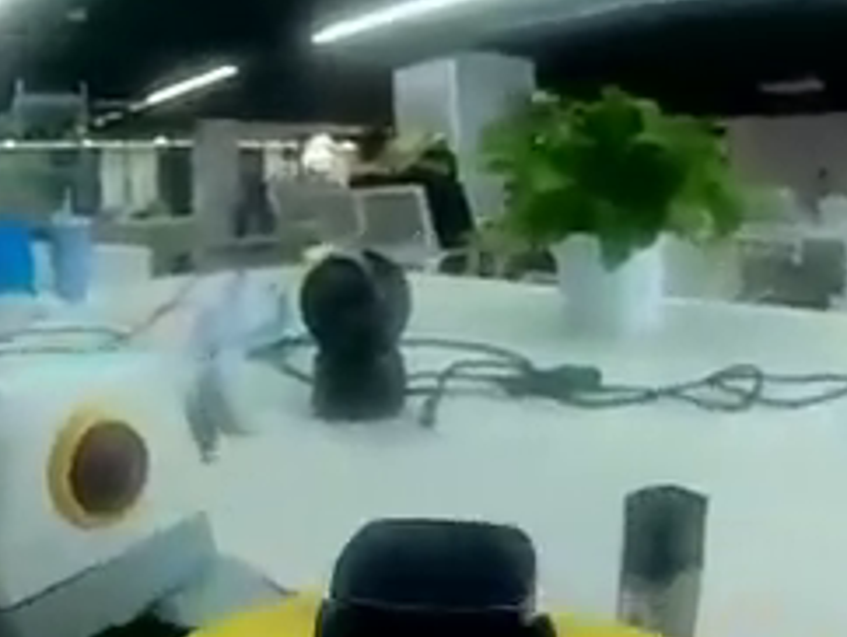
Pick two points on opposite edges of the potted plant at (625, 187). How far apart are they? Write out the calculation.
Physical span ~ 26.1 cm
Endpoints: (541, 247), (713, 127)
Span in pixels = sqrt((713 - 541)**2 + (247 - 127)**2) = 210 px
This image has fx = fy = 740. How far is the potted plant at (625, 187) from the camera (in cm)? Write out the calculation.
Distance from the camera = focal length * physical span / span in pixels = 740 * 26.1 / 210 = 92.0 cm
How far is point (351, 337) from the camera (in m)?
0.605
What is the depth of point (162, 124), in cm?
520.3
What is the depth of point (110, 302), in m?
1.179
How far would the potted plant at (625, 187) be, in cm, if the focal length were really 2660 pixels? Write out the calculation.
Distance from the camera = focal length * physical span / span in pixels = 2660 * 26.1 / 210 = 330.6 cm
